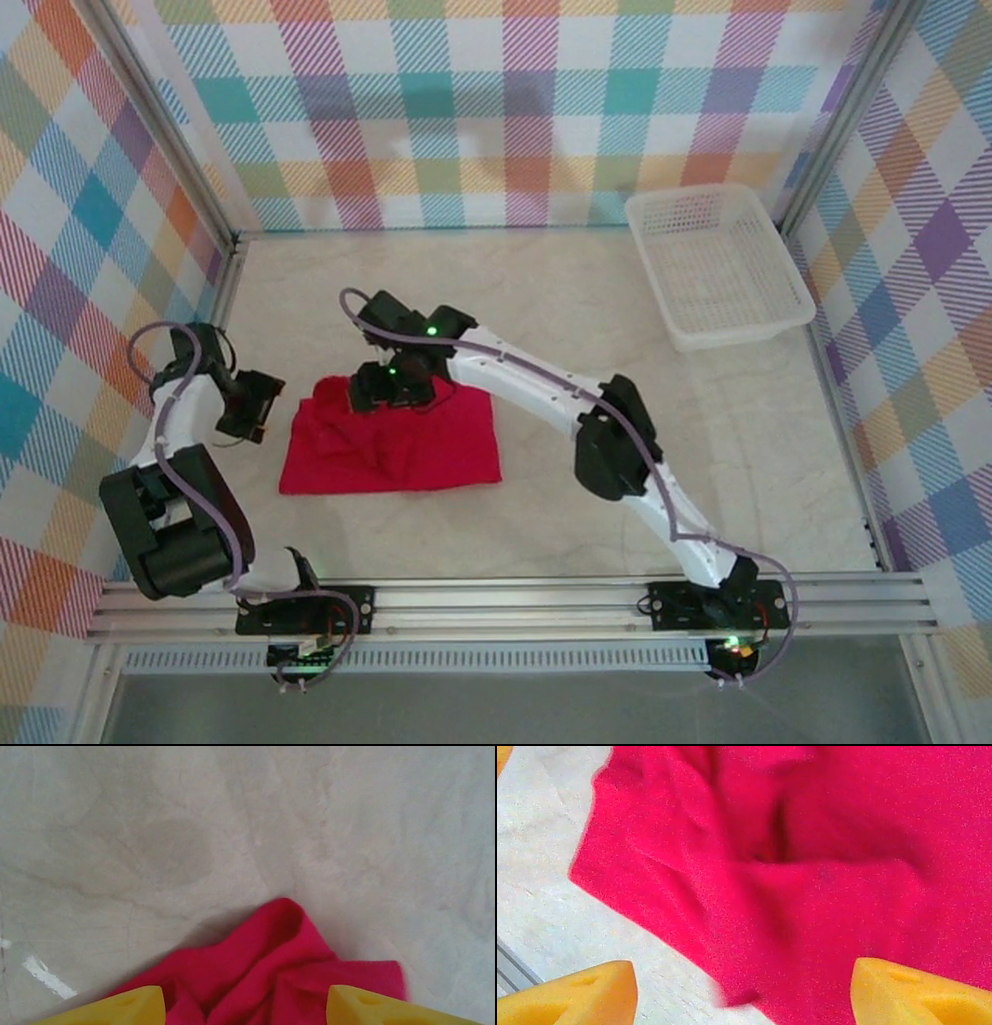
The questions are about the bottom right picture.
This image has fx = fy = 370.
What movement along the gripper's own three axes takes its tips to the shirt at pixel (815, 802)? In millimeters, please.
=> Right: 37 millimetres, then up: 9 millimetres, then forward: 104 millimetres.
